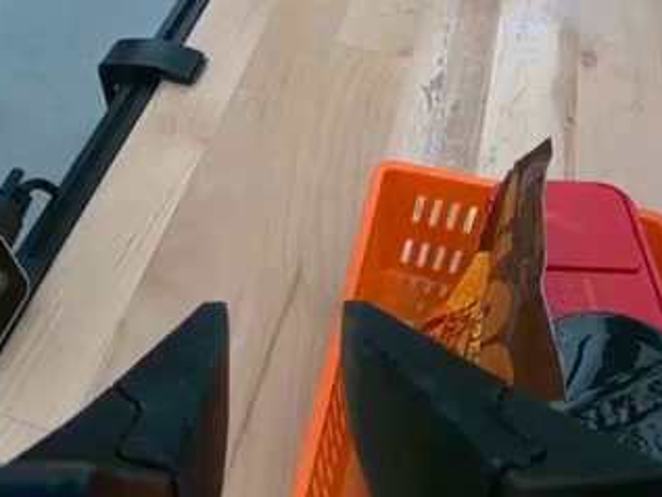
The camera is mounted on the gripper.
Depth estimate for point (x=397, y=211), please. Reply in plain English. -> About 28.7 cm.
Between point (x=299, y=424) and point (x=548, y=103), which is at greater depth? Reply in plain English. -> The farther one is point (x=548, y=103).
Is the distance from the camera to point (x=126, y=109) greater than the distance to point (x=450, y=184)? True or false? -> true
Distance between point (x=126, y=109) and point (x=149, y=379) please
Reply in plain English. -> Approximately 32.7 cm.
